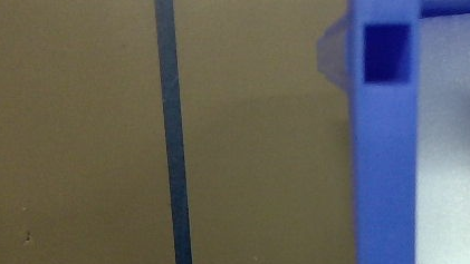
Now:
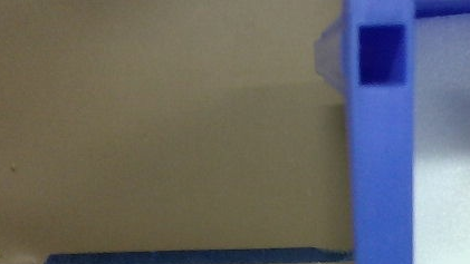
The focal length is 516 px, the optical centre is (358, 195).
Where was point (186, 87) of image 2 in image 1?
out of view
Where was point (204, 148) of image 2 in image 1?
out of view
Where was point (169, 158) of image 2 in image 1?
out of view
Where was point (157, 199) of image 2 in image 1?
out of view
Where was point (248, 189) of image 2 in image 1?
out of view
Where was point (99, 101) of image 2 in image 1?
out of view
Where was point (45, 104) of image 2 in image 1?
out of view
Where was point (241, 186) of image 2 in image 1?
out of view
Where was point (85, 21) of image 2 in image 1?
out of view
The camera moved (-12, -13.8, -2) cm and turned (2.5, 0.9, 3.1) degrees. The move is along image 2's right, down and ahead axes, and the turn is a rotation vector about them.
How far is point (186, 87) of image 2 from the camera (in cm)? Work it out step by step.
Match in image 1: out of view, so can't triangulate
Depth by eye ≈ 27.5 cm
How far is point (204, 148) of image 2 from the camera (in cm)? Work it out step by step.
Match in image 1: out of view, so can't triangulate
Depth by eye ≈ 28.3 cm
